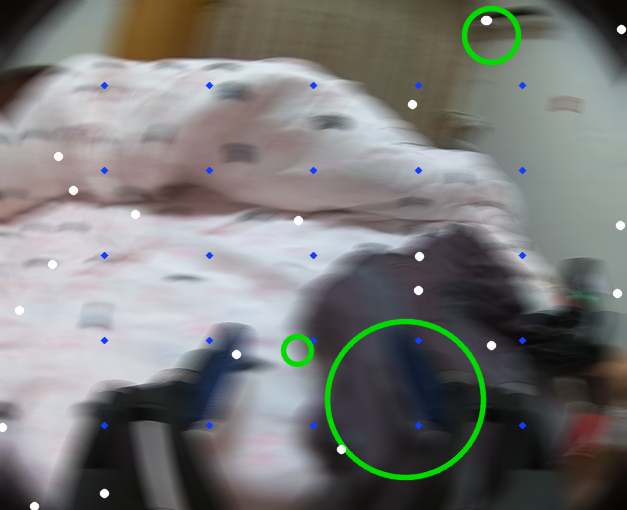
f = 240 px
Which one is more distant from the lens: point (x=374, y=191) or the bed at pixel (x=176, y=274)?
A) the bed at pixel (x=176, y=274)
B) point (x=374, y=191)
B)
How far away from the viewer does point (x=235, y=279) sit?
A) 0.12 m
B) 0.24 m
B)
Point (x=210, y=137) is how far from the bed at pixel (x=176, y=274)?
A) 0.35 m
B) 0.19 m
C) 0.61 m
B)
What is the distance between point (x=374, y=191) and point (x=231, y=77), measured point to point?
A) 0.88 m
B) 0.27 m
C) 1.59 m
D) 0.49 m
B)
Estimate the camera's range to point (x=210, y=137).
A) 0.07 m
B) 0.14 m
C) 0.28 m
C)
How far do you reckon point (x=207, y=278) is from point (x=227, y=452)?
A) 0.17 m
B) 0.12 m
A)
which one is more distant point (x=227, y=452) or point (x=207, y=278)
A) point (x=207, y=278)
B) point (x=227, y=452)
A)
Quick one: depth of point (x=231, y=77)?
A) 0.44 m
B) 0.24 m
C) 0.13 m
B)
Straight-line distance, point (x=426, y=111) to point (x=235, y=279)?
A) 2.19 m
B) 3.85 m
A)
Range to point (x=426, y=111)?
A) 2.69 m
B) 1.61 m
B)
